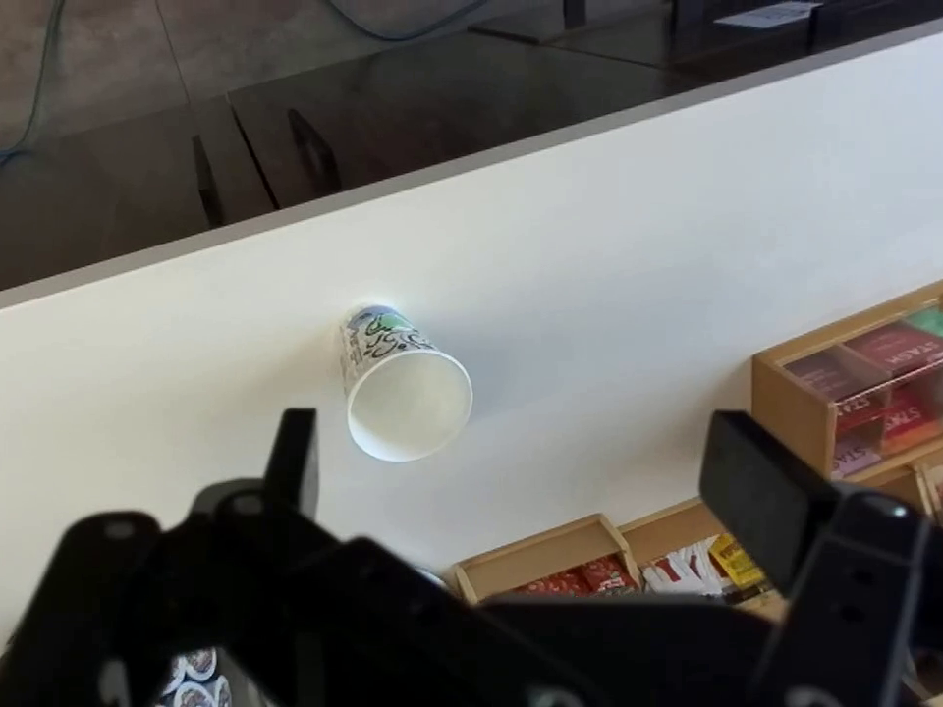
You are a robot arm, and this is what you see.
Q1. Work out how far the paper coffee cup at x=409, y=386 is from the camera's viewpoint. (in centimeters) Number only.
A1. 50

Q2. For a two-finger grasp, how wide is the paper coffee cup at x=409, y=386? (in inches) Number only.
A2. 3

